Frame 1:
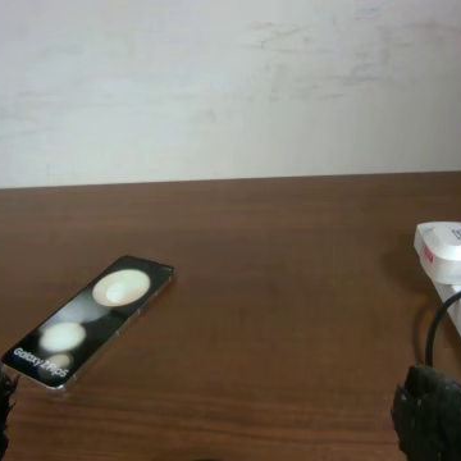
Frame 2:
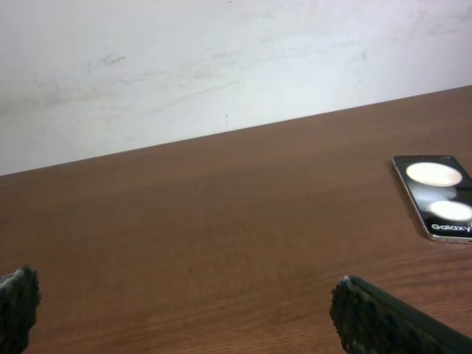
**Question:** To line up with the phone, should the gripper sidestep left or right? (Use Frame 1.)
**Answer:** left

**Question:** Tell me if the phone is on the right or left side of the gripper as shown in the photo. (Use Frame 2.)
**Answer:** right

